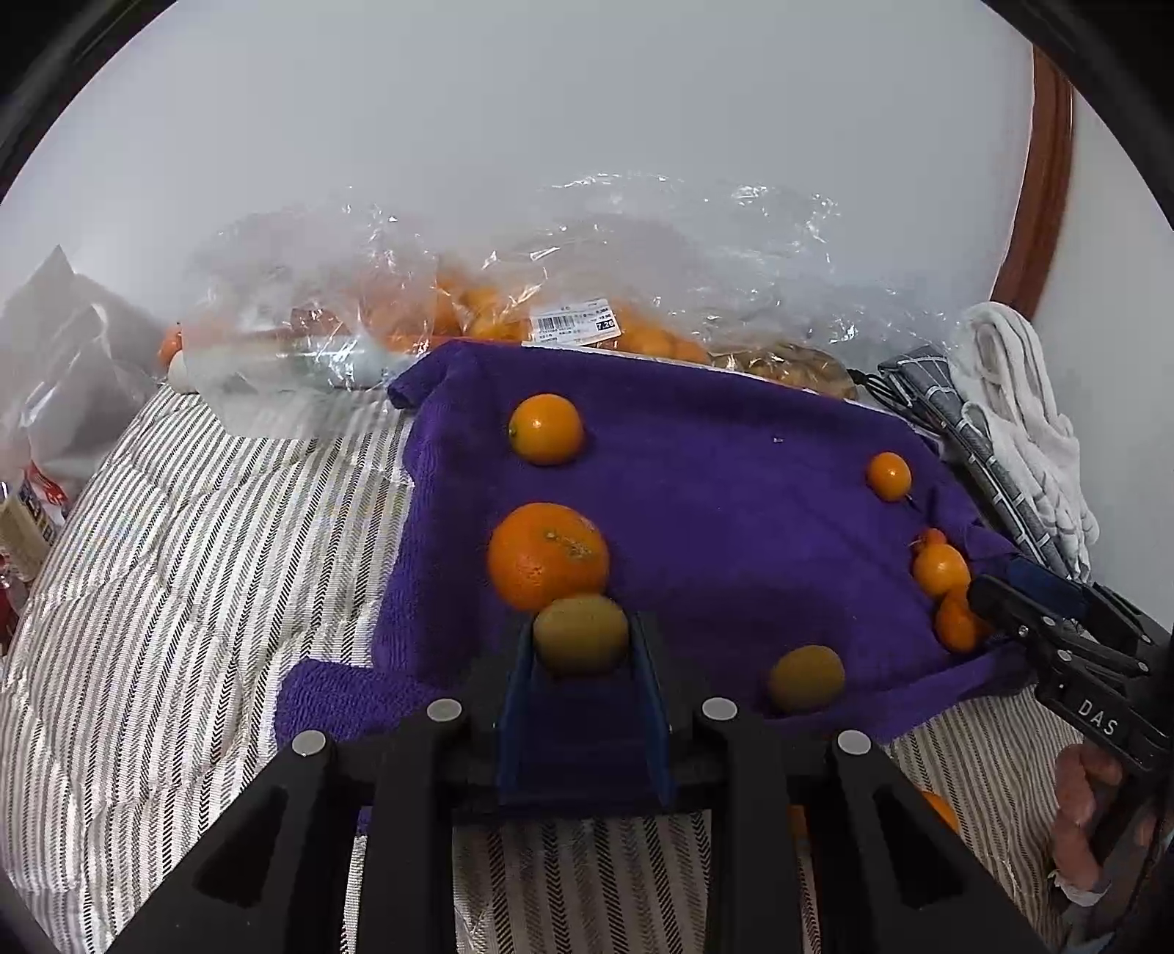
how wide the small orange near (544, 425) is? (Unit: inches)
approximately 1.3 inches
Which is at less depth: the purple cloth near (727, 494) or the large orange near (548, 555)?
the large orange
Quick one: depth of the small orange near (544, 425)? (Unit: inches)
approximately 7.8 inches
